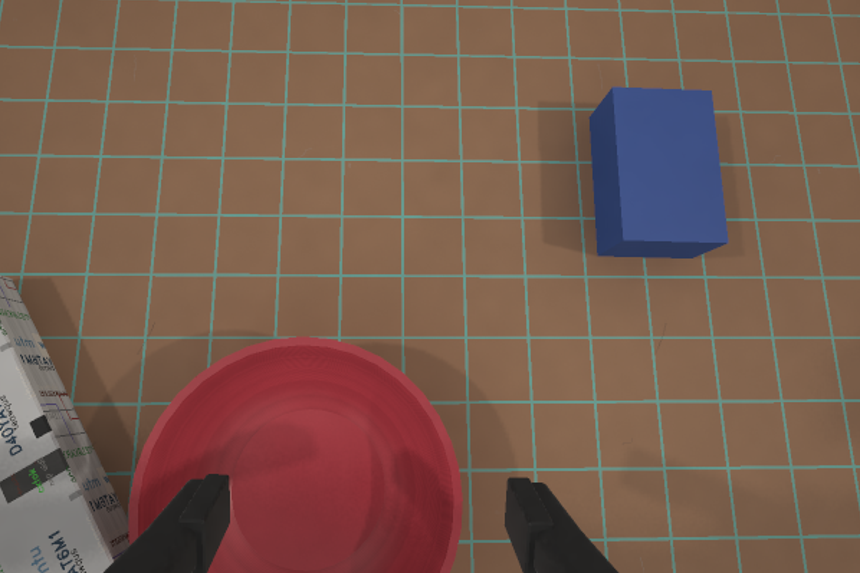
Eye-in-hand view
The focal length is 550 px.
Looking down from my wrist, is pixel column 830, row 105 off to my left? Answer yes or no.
No.
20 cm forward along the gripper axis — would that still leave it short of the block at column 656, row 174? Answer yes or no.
No.
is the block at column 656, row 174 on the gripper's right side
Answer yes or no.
Yes.
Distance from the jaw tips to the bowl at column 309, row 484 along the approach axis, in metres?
0.063 m.
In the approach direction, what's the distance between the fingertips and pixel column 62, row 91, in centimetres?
12.3 cm.
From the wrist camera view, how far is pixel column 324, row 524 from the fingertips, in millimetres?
75 mm.
